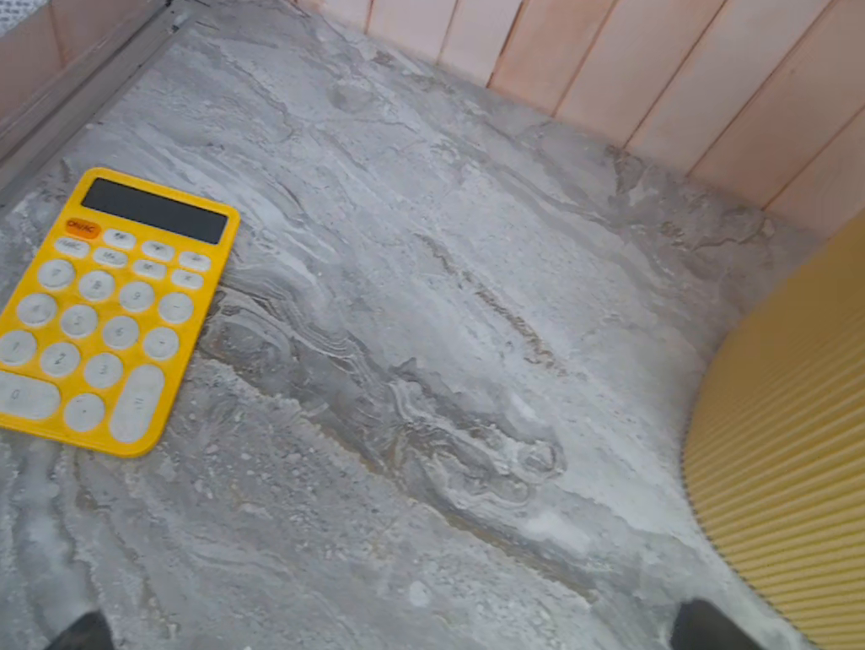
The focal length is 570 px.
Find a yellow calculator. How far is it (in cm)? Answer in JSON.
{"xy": [75, 374], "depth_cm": 26.0}
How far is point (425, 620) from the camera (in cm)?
25.3
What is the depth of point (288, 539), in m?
0.26
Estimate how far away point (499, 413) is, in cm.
31.7
